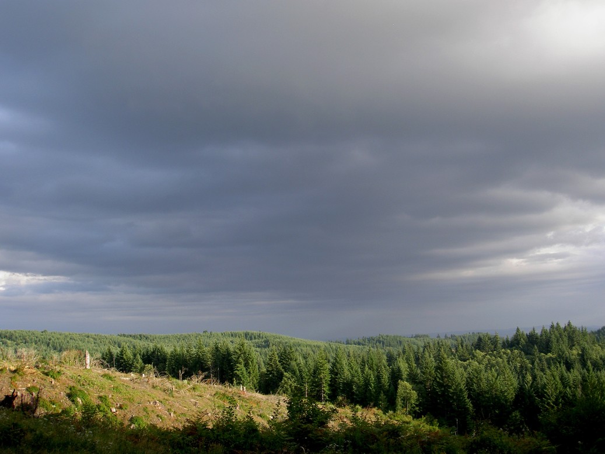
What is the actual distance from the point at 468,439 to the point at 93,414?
18.2 m

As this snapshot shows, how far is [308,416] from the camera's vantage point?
16203mm

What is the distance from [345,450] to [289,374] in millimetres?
67418

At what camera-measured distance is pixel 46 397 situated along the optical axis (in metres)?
20.8

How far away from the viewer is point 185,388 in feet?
109

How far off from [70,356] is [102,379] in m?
6.20

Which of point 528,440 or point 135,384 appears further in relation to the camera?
point 135,384

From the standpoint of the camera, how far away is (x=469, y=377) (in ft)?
234

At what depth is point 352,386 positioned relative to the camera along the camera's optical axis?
76.2m

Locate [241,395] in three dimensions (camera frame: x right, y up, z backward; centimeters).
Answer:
(-635, -1746, -3834)

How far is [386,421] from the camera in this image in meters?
17.9

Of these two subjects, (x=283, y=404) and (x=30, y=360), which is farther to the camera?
(x=283, y=404)

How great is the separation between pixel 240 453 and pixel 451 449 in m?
8.89

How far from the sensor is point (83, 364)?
30.7 metres

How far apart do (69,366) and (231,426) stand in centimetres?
1703

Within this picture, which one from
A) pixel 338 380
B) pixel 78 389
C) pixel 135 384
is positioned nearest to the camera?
pixel 78 389

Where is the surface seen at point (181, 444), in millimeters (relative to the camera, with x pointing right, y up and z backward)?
(-5162, -9270, -15727)

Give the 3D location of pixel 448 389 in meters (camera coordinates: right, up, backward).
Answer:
(25.45, -28.24, -64.25)

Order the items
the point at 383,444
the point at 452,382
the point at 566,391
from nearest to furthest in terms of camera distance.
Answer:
the point at 383,444 < the point at 566,391 < the point at 452,382

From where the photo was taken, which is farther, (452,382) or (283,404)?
(452,382)

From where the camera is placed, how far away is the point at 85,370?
90.3 feet

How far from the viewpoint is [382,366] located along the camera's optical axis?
259ft

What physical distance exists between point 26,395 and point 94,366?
46.2 ft
